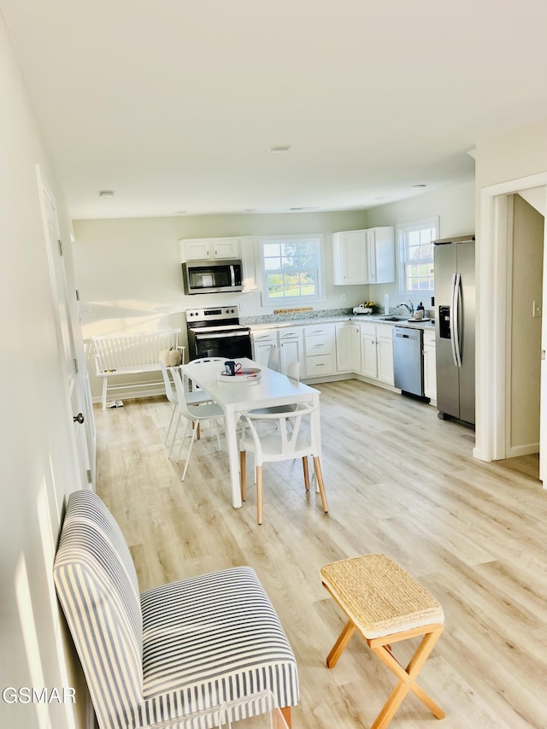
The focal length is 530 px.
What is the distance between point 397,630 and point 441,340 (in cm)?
385

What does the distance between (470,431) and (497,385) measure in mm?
992

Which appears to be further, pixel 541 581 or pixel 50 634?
pixel 541 581

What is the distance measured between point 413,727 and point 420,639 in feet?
1.52

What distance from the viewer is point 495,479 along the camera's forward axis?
383 centimetres

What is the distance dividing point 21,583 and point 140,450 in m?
4.23

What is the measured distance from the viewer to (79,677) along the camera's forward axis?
5.44ft

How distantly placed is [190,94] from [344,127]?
1.11 m

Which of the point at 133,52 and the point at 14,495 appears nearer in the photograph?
the point at 14,495

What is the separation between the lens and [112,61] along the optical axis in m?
2.09

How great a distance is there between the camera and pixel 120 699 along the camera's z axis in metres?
1.50

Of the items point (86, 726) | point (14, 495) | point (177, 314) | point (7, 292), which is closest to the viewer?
point (14, 495)

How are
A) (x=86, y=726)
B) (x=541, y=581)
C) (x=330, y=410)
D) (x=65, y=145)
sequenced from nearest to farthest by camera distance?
(x=86, y=726) → (x=541, y=581) → (x=65, y=145) → (x=330, y=410)

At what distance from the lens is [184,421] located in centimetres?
603

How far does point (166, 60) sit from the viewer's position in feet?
6.91

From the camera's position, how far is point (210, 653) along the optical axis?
1.64 m

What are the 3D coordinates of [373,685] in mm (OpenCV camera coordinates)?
(385, 1231, 2027)

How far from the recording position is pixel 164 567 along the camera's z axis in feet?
9.71

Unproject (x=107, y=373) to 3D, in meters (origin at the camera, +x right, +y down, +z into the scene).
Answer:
(-2.09, 0.11, 6.66)

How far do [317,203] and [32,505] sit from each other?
6.14 meters

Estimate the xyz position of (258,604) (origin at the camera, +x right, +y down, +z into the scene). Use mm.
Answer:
(-53, 850, 1872)

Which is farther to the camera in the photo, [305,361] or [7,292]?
[305,361]

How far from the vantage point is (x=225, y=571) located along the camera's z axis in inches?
84.6
